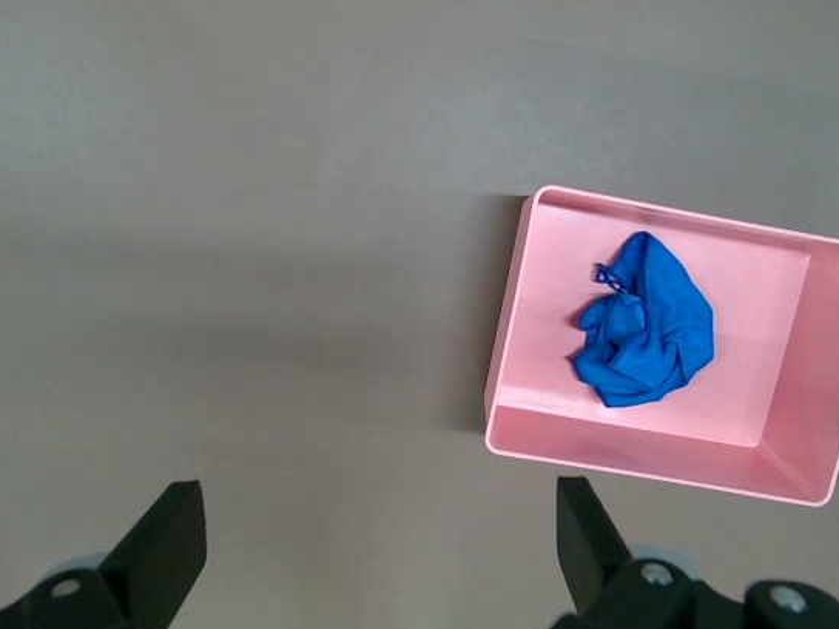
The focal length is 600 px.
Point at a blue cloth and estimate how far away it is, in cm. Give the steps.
Location: (651, 330)
Endpoints: (584, 380), (690, 279)
Size in pixels = √((690 − 584)² + (380 − 279)²) = 146 px
Real size ≈ 14.7 cm
Distance = focal length × real size ÷ size in pixels = 600 × 14.7 ÷ 146 = 60.4 cm
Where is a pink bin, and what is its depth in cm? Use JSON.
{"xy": [758, 427], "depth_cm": 63.8}
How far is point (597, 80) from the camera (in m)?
0.589
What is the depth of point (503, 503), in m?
0.654
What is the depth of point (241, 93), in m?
0.592
